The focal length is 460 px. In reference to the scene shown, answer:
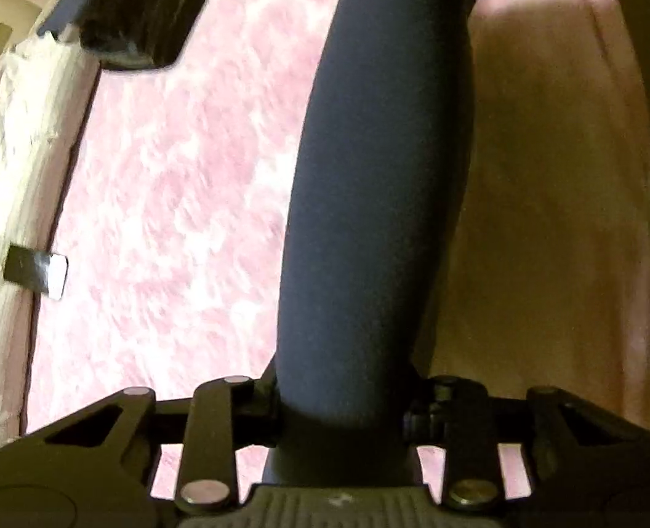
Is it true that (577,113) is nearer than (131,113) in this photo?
Yes

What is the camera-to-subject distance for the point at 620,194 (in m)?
0.253

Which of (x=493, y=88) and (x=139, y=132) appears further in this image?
(x=139, y=132)

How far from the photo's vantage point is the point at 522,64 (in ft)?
1.005

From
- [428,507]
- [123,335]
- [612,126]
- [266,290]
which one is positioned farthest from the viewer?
[123,335]

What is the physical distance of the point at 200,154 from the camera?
54.6 centimetres

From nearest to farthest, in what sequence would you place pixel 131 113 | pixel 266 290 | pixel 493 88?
pixel 493 88
pixel 266 290
pixel 131 113

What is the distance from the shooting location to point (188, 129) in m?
0.577

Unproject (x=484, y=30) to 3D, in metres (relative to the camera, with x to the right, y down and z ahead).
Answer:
(0.134, -0.197, 0.332)

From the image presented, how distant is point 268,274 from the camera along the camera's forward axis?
1.399ft

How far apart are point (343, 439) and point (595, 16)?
351mm

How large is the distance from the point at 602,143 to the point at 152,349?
49.9 cm

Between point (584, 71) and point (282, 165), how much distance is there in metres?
0.299

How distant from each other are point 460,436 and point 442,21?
0.108m

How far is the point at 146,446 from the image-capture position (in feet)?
0.255

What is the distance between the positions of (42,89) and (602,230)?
40.14 inches

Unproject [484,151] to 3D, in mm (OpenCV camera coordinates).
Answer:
(118, -83, 316)

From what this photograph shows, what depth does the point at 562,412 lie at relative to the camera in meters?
0.080

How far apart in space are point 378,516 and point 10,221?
35.51 inches

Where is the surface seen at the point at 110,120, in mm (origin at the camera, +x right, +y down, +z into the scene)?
(-396, -261, 742)

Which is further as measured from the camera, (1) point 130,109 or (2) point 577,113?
(1) point 130,109

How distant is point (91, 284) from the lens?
640mm

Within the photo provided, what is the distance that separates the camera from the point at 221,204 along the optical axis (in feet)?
1.633
